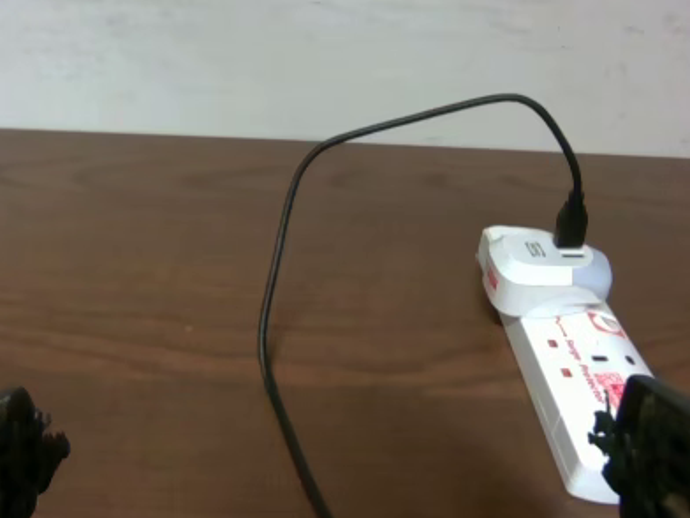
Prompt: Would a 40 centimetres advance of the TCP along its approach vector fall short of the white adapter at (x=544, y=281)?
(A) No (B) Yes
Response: A

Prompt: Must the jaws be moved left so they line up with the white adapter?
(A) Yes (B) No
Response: B

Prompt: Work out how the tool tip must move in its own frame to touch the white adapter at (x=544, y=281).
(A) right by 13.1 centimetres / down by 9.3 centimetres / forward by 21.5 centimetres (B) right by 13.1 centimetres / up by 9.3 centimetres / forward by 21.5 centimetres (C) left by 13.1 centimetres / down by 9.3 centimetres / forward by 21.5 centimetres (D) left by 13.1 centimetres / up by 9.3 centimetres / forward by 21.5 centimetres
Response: A

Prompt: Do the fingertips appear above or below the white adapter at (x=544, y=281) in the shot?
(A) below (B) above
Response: A

